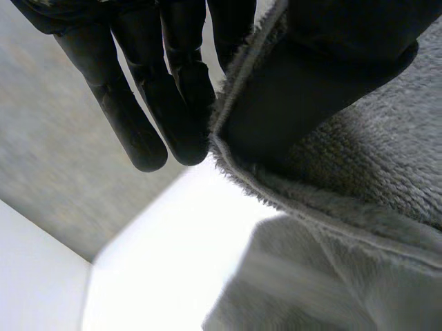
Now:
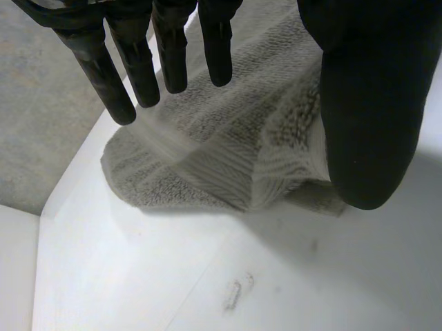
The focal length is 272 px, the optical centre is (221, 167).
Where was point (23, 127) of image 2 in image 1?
[105, 190]
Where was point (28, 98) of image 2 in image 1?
[117, 169]
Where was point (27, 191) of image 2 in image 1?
[89, 240]
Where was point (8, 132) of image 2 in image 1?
[94, 191]
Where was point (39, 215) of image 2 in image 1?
[90, 262]
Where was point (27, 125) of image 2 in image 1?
[108, 189]
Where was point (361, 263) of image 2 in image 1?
out of view
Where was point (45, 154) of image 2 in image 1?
[113, 213]
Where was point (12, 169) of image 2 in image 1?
[86, 220]
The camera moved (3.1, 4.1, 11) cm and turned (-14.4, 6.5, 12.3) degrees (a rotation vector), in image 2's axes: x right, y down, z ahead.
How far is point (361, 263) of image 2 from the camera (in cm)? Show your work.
In image 1: out of view, so can't triangulate
Depth ≈ 11.6 cm
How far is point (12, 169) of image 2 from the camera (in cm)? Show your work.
In image 1: (86, 220)
Lens distortion: small
With the camera's turn undone = (86, 220) rotated by (14.4, -6.5, -12.3) degrees = (58, 184)
Disparity in x = 58 - 12 = 46 px
Pixels from centre = 58 - 221 = -163 px
Depth = (focal length · move right - pixels from centre · move ahead) / disparity = (272 · 3.1 - (-163) · 11) / 46 = (843.2 - (-1793)) / 46 = 2636.2 / 46 = 57.3 cm
